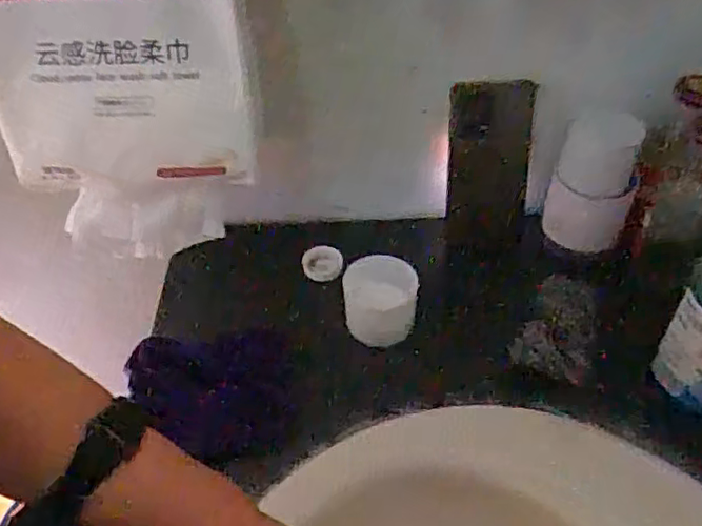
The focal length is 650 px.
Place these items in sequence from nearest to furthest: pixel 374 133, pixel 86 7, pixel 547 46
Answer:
pixel 86 7 → pixel 547 46 → pixel 374 133

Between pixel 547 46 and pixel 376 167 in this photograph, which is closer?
pixel 547 46

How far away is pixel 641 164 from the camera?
0.612m

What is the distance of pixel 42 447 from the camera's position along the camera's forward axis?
1.055 ft

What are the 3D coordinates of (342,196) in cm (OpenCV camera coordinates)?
(-0.9, -7.3, 70.4)

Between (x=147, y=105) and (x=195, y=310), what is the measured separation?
0.640 feet

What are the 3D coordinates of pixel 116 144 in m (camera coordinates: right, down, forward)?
(-0.196, -0.099, 0.533)

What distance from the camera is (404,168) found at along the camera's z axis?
26.90 inches

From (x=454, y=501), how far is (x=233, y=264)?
29.5 centimetres

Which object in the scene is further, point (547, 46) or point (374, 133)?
point (374, 133)

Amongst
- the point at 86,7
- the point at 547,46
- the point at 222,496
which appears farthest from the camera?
the point at 547,46

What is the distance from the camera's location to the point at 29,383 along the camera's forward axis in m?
0.332

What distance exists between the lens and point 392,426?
0.512m

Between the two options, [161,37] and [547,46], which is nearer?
[161,37]

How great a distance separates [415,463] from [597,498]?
134mm

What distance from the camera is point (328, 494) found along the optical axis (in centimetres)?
48.7

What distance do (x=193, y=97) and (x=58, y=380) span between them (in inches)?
10.18

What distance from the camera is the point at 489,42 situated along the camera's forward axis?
22.55 inches

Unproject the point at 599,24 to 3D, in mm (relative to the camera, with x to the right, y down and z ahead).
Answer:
(216, -208, 574)

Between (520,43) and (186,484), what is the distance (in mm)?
460

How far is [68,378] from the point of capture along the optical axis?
13.71 inches

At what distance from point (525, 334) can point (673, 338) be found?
128 mm

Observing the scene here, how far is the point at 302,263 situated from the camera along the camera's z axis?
2.135 ft
